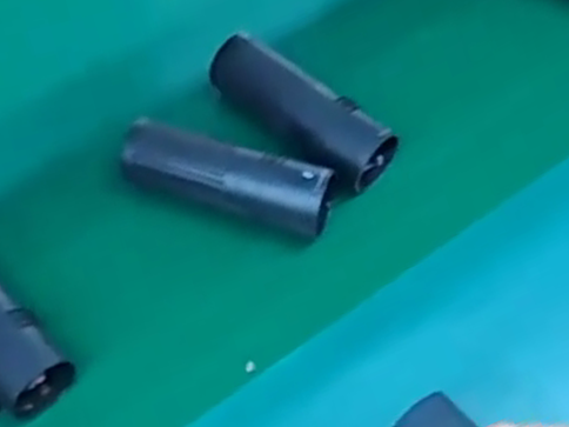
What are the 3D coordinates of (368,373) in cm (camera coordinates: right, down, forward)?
(6.6, 12.5, 68.0)

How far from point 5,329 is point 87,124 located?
51.7 cm

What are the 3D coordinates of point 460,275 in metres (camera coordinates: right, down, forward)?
(0.139, 0.049, 0.689)

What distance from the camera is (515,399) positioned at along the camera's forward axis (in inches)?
25.15

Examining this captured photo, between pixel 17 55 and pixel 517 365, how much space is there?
68.2cm

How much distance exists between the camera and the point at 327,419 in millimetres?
675

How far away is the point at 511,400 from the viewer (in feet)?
2.10

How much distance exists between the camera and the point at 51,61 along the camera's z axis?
1047mm

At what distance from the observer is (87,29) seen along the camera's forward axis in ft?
3.49

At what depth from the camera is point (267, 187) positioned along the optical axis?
0.65 m

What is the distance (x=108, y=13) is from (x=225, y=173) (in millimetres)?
500

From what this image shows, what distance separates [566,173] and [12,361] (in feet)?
1.51

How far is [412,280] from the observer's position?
694 millimetres

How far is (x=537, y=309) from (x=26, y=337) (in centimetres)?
37.9

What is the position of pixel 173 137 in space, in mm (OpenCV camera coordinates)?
(-86, -59, 669)

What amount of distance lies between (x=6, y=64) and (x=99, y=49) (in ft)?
0.39

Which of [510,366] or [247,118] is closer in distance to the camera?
[510,366]

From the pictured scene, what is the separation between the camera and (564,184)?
717 mm

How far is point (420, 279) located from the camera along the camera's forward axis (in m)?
0.69
